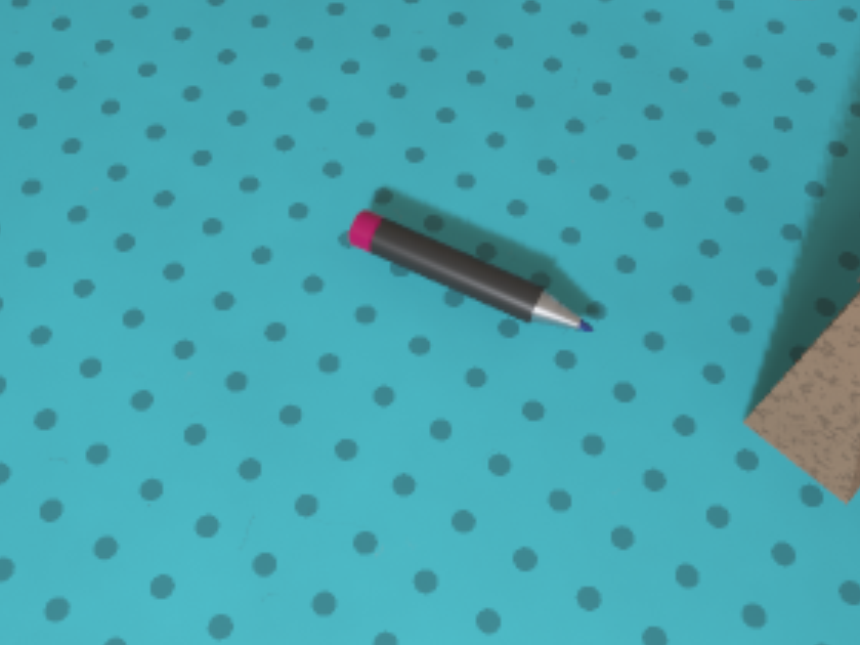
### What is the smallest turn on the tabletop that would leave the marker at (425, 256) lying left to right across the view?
Roughly 27°.

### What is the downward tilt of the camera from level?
Roughly 62°.

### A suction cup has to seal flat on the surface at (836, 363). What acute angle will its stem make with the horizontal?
Roughly 0°.

